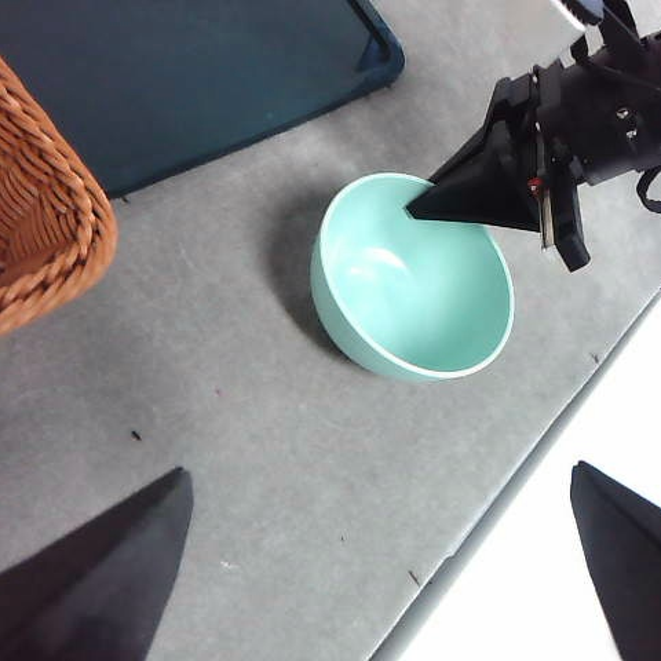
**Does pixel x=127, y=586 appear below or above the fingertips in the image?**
Below.

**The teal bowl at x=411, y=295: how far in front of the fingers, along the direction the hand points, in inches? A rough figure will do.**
10 inches.

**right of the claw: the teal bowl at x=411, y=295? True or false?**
True.

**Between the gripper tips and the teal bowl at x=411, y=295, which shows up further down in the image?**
The gripper tips.

